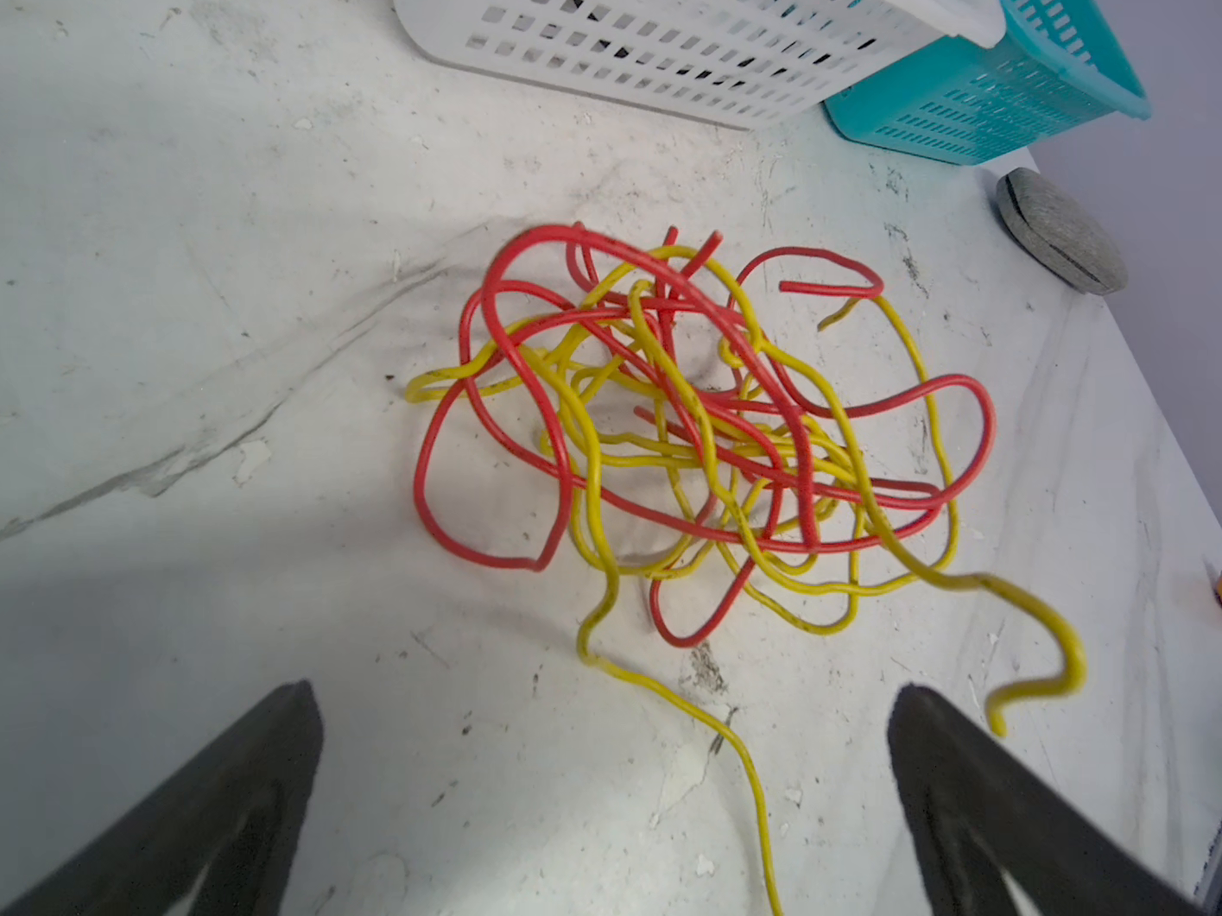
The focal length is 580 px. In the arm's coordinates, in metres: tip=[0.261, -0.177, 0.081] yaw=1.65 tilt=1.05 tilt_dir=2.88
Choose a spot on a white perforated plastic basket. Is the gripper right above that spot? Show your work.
White perforated plastic basket: pixel (721, 11)
Where the gripper would land: (473, 728)
Offset right in the picture: about 0.041 m
Offset up in the picture: about 0.202 m
Picture right, in the arm's axes = (cos(yaw), sin(yaw)) = (cos(1.65), sin(1.65)) = (-0.079, 0.997)
Picture up, in the arm's axes = (-sin(yaw), cos(yaw)) = (-0.997, -0.079)
Move = offset right * picture right + offset up * picture up = 0.041 * (-0.079, 0.997) + 0.202 * (-0.997, -0.079) = (-0.205, 0.025) m
Target = tip + move = (0.261, -0.177) + (-0.205, 0.025) = (0.056, -0.152) m
Distance to move = sqrt((-0.205)^2 + 0.025^2) = 0.207 m
Lined up (within 0.02 m)? 0.207 >= 0.02, so no
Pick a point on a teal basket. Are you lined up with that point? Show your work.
Teal basket: pixel (957, 104)
Where the gripper would land: (473, 728)
Offset right in the picture: about 0.236 m
Offset up in the picture: about 0.296 m
Picture right, in the arm's axes = (cos(yaw), sin(yaw)) = (cos(1.65), sin(1.65)) = (-0.079, 0.997)
Picture up, in the arm's axes = (-sin(yaw), cos(yaw)) = (-0.997, -0.079)
Move = offset right * picture right + offset up * picture up = 0.236 * (-0.079, 0.997) + 0.296 * (-0.997, -0.079) = (-0.314, 0.212) m
Target = tip + move = (0.261, -0.177) + (-0.314, 0.212) = (-0.053, 0.035) m
Distance to move = sqrt((-0.314)^2 + 0.212^2) = 0.379 m
Lined up (within 0.02 m)? 0.379 >= 0.02, so no
